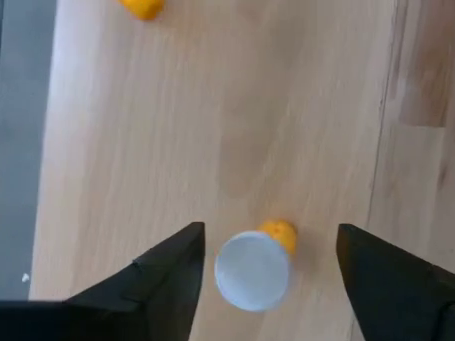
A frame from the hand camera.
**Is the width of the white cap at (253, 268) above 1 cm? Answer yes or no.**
Yes.

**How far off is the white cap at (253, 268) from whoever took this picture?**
87 mm.

